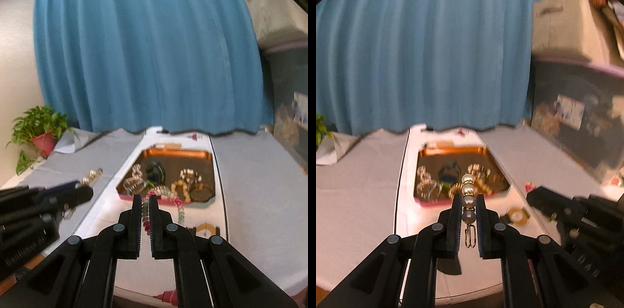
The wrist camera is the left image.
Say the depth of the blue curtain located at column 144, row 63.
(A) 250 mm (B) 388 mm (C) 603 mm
C
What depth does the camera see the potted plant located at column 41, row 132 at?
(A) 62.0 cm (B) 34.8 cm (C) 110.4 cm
A
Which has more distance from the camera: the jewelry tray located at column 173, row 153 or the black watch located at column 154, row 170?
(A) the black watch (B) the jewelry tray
B
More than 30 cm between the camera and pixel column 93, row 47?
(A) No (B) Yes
B
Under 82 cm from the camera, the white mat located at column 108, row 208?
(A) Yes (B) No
A
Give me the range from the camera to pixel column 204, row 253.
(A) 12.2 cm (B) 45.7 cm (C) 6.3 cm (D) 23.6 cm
C
